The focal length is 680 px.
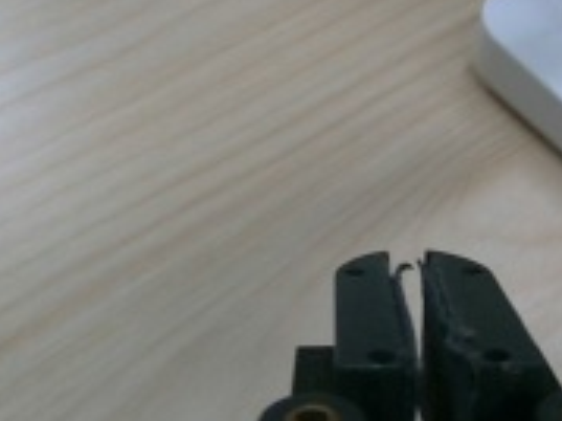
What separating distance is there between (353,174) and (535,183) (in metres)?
0.04

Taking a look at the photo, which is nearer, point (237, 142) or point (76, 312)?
point (76, 312)

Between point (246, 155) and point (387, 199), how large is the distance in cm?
3.6

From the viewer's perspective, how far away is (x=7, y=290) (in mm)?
147

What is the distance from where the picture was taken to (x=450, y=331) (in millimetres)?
80

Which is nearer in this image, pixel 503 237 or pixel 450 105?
pixel 503 237

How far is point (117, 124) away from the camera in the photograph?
0.575 ft

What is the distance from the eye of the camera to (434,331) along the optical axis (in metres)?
0.09

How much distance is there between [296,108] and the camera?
17.5 centimetres

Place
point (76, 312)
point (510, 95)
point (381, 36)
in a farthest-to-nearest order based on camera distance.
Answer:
point (381, 36)
point (510, 95)
point (76, 312)

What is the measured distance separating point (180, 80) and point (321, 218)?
58 mm

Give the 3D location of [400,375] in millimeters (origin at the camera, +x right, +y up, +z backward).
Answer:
(13, -18, -74)

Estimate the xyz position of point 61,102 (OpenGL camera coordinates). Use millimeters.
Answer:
(-55, 27, -181)

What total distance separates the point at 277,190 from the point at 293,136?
1.7 centimetres

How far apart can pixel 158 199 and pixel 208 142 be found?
0.066ft

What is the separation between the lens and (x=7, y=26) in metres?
0.20

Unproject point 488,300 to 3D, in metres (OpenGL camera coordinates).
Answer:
(0.027, -0.012, -0.086)

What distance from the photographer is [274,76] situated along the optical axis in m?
0.18

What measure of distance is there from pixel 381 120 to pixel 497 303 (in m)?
0.09

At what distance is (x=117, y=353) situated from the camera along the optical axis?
0.14m

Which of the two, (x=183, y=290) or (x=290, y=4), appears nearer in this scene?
(x=183, y=290)

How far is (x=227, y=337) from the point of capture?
0.449 ft

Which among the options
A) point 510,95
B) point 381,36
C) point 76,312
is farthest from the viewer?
point 381,36
